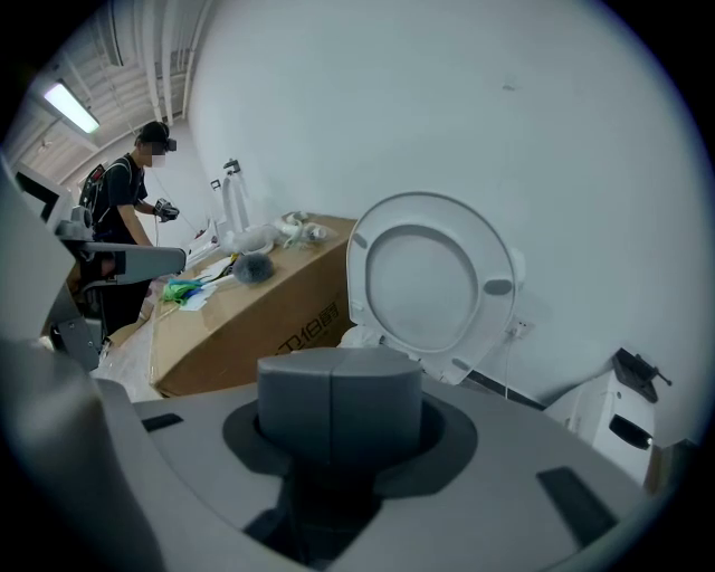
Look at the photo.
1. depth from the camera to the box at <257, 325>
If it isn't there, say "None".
around 0.389 m
